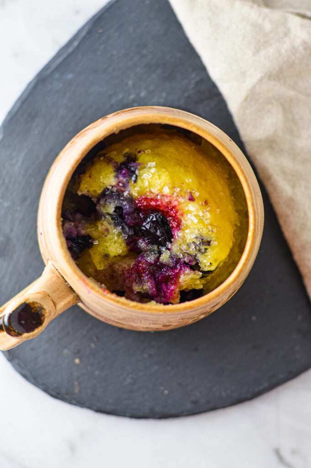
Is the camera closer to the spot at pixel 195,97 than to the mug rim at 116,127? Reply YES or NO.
NO.
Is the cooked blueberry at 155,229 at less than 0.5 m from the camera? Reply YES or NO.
YES.
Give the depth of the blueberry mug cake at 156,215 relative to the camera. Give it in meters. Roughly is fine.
About 0.26 m.
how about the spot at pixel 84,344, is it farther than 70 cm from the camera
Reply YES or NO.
NO.
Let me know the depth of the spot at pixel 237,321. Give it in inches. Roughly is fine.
About 13 in.
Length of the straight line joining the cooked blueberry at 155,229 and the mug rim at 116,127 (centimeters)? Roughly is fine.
About 5 cm.
